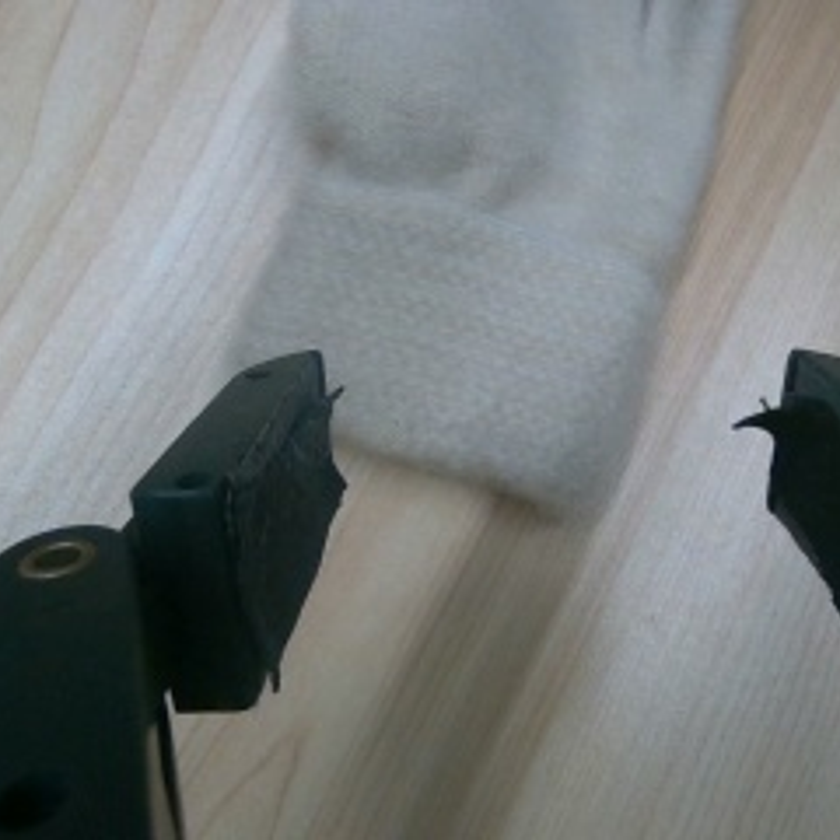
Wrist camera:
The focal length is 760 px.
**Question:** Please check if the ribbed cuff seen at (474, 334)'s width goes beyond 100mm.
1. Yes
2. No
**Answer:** 2.

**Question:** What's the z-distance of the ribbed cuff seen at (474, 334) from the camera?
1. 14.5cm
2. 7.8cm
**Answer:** 1.

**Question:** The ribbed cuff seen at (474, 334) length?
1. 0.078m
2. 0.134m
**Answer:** 1.

